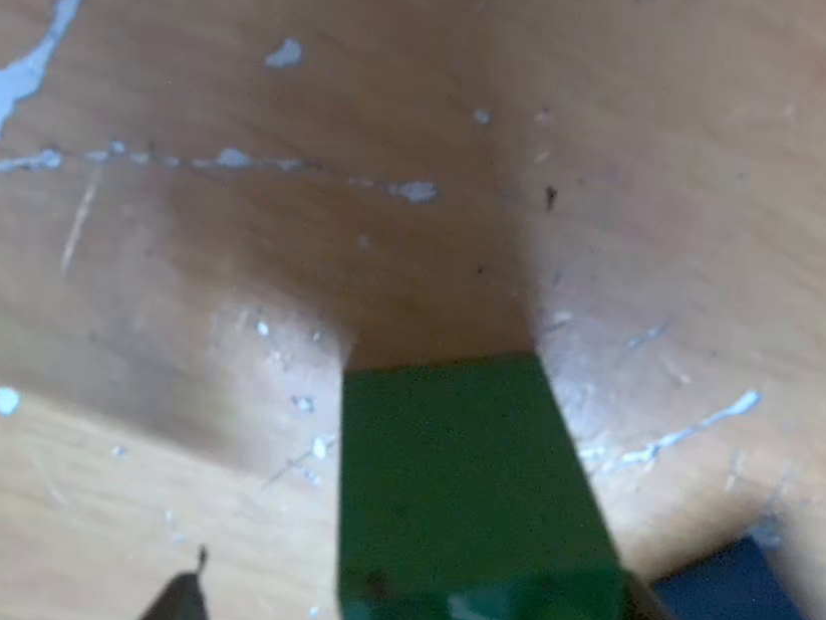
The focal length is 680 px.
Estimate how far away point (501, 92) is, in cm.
9.2
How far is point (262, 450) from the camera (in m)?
0.113
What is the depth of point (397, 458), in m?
0.091
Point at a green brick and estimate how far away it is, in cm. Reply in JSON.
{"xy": [476, 546], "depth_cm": 7.8}
